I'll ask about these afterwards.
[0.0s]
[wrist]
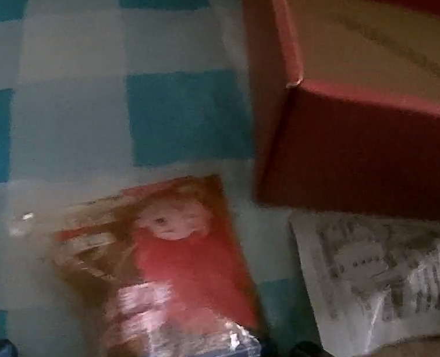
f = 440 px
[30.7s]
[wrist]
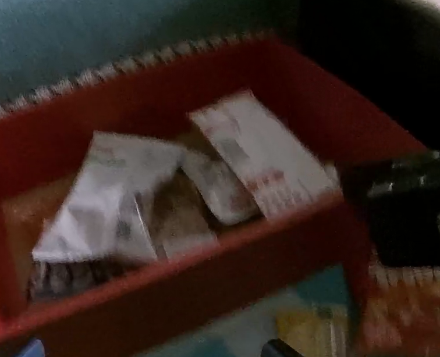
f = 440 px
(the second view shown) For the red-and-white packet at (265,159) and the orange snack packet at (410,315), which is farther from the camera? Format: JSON {"value": "red-and-white packet"}
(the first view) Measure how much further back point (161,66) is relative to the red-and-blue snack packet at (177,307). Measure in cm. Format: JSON {"value_cm": 8.3}
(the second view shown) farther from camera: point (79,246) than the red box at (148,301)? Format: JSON {"value": true}
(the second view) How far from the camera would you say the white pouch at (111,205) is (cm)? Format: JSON {"value_cm": 24.4}
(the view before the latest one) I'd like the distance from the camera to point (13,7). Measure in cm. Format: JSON {"value_cm": 23.0}
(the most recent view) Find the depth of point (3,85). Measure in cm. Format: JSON {"value_cm": 28.1}
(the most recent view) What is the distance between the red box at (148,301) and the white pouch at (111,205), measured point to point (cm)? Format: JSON {"value_cm": 7.0}
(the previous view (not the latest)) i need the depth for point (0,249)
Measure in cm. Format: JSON {"value_cm": 15.2}
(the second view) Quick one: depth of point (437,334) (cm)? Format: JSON {"value_cm": 22.0}
